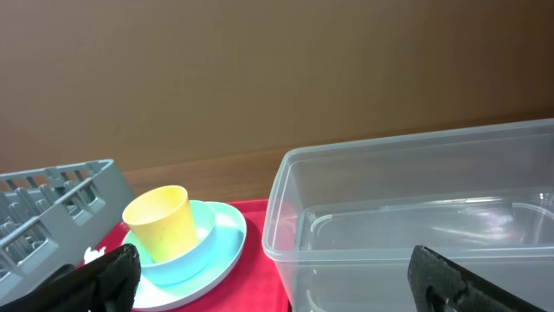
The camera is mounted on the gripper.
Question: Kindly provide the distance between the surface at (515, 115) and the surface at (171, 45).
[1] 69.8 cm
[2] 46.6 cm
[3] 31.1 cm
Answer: [1]

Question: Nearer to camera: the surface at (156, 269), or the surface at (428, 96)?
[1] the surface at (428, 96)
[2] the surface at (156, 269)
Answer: [2]

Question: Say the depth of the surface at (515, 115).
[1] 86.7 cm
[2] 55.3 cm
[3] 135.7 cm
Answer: [2]

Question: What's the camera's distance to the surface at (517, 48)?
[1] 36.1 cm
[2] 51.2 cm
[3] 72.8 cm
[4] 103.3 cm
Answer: [2]

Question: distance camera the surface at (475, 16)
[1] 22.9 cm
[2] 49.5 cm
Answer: [2]

